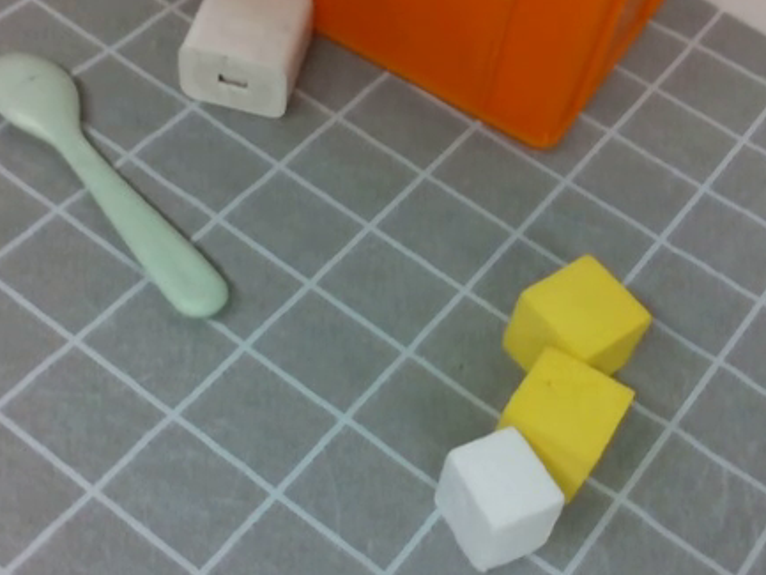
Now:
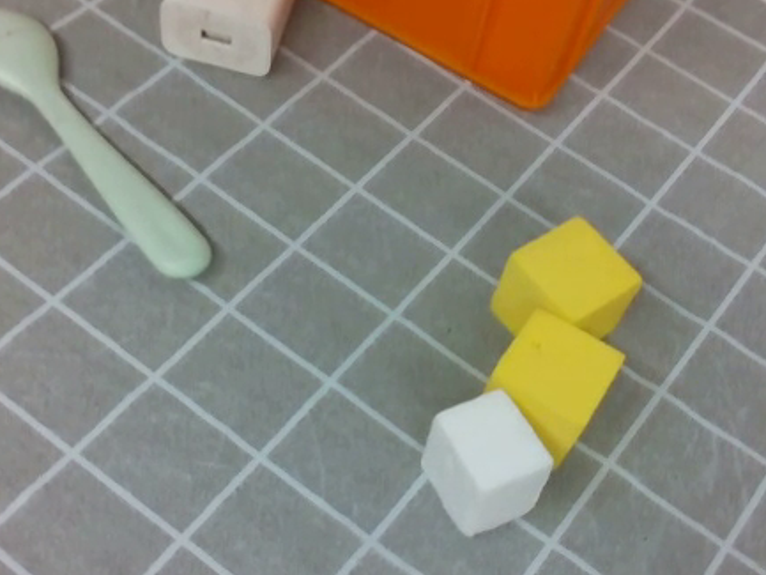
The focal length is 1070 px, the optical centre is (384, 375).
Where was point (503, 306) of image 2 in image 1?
[514, 343]
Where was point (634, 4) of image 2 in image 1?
[641, 43]
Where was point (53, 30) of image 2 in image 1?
[74, 75]
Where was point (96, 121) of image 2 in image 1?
[116, 163]
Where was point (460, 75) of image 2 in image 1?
[471, 115]
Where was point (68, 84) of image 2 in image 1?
[88, 127]
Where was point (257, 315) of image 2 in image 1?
[273, 353]
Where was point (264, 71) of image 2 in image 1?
[279, 113]
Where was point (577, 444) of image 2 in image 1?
[588, 480]
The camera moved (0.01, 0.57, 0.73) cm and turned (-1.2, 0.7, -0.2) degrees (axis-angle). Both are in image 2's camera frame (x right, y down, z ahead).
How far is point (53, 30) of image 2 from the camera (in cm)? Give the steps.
Same point in image 1: (74, 75)
Lens distortion: small
Corrected for the turn = (74, 75) rotated by (1.2, -0.7, 0.2) degrees = (59, 48)
Shift in y = 48 − 30 = 18 px
Pixels from centre = 48 − 375 = -327 px
Depth = (focal length × move down − pixels from centre × move ahead) ÷ shift = (1070 × 0.57 − (-327) × 0.73) ÷ 18 = (609.9 − (-238.71)) ÷ 18 = 848.61 ÷ 18 = 47.1 cm
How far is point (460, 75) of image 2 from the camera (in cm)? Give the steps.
Same point in image 1: (471, 115)
Lens distortion: small
Corrected for the turn = (471, 115) rotated by (1.2, -0.7, 0.2) degrees = (459, 92)
Shift in y = 92 − 75 = 17 px
Pixels from centre = 92 − 375 = -283 px
Depth = (focal length × move down − pixels from centre × move ahead) ÷ shift = (1070 × 0.57 − (-283) × 0.73) ÷ 17 = (609.9 − (-206.59)) ÷ 17 = 816.49 ÷ 17 = 48.0 cm
